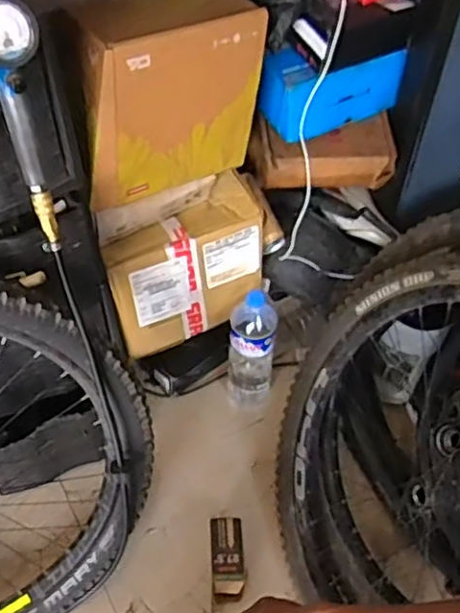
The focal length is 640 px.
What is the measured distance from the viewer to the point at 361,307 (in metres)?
1.052

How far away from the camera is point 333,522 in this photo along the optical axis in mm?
1114

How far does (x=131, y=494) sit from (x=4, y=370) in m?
0.285

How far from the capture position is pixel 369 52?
3.640ft

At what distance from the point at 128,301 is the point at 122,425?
24.6 centimetres

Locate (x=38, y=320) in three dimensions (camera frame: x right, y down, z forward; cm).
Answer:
(-24.6, 2.1, 81.0)

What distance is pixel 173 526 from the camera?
1.179 meters

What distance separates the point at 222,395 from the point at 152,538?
33.8 centimetres

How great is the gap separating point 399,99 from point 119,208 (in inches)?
20.81

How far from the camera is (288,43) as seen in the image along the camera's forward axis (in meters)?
1.095

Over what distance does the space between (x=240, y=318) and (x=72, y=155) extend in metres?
0.458

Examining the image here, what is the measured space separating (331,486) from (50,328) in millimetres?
606

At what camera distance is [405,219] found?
4.281 ft

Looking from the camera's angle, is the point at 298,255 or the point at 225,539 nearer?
the point at 225,539

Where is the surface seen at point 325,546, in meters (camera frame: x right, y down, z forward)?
(0.163, 0.422, 1.096)

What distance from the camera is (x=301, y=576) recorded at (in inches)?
42.58

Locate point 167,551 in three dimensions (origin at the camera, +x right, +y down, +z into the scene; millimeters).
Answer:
(-118, 458, 1149)

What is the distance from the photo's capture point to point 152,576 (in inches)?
43.69

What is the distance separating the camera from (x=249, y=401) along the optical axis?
1.360 m
